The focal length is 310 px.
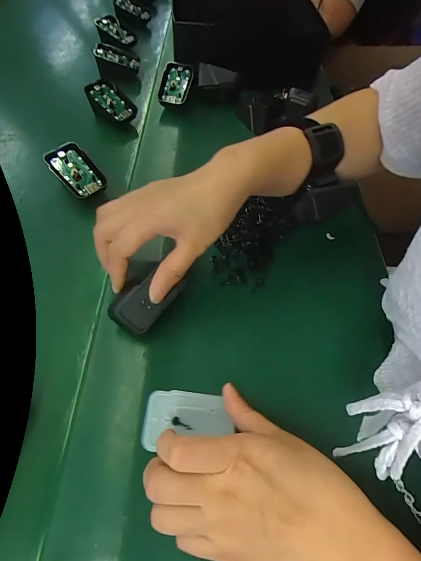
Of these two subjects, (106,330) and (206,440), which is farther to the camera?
(106,330)

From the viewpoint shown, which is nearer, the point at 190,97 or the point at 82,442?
the point at 82,442

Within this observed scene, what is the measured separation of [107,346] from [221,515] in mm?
154

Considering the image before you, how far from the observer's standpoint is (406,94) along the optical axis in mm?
254

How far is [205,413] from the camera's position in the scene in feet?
0.818

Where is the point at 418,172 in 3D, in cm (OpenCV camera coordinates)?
(19.6, -10.2, 29.2)

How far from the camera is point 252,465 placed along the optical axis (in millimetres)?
184

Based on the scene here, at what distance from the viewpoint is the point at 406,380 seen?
0.200 metres

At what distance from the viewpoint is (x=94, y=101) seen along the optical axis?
42.0cm

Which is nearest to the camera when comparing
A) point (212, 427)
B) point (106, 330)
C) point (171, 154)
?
point (212, 427)

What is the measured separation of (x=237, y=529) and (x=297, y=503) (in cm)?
3.8

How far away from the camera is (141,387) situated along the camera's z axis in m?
0.257

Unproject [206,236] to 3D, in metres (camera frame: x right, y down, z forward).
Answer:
(-0.003, -0.036, 0.250)

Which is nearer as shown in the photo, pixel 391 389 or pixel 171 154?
pixel 391 389

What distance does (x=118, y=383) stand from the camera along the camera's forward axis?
258mm

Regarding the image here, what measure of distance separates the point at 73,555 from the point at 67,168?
35.0 cm

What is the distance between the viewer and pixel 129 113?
1.405ft

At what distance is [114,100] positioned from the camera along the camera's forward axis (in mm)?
429

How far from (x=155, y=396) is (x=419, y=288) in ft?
0.671

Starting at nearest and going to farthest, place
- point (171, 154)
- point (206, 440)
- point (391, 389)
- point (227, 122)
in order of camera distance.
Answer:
point (206, 440), point (391, 389), point (171, 154), point (227, 122)

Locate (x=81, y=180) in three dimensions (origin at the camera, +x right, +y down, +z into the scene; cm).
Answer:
(-14.7, -11.4, 35.3)

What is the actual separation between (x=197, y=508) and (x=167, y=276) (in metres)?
0.157
